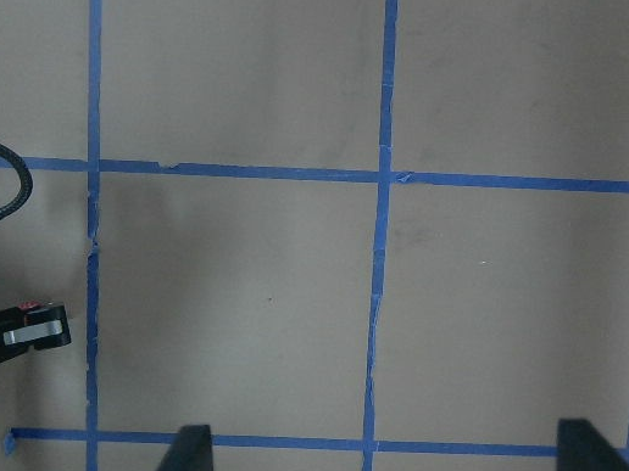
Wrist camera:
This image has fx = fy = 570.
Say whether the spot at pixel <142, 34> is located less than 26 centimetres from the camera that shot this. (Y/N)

N

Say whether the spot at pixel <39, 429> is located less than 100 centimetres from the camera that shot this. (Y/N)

Y

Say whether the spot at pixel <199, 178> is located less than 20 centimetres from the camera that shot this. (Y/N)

N

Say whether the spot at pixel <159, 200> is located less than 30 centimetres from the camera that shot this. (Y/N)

N

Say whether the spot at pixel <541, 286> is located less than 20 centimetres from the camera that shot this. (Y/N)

N

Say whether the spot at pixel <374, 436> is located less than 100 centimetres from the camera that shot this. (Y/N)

Y

